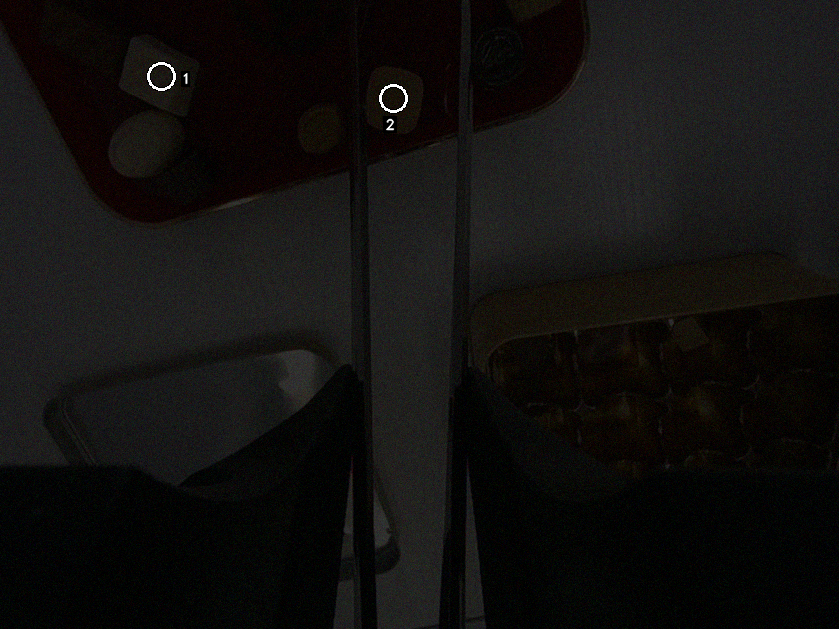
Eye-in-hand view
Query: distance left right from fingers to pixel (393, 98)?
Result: left: 0.8 centimeters
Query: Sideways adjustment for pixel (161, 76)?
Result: left: 11.0 centimeters
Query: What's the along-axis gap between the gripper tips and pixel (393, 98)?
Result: approx. 14.3 centimeters
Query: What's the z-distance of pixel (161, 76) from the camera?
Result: approx. 22.5 centimeters
